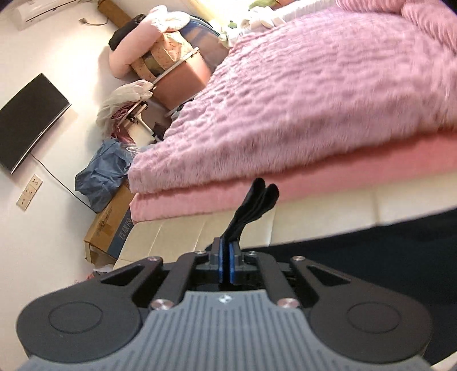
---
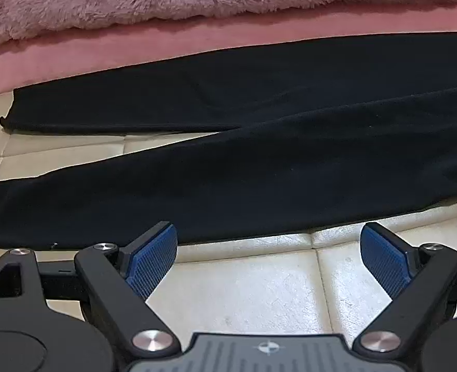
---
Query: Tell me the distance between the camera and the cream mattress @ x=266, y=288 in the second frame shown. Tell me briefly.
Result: 32 cm.
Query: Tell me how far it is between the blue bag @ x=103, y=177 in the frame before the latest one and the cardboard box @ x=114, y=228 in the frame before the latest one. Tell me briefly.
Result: Best guess: 35 cm.
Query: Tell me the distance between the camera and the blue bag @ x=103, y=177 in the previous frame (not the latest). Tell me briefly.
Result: About 124 cm.
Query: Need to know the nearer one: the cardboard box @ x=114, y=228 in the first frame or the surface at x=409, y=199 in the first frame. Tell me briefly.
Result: Closer: the surface at x=409, y=199 in the first frame
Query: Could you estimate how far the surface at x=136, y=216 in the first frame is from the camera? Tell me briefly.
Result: I'd estimate 79 cm.
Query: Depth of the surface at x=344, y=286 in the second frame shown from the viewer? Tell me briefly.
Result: I'd say 31 cm.
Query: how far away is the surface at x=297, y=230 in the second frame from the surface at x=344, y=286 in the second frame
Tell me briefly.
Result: My estimate is 7 cm.
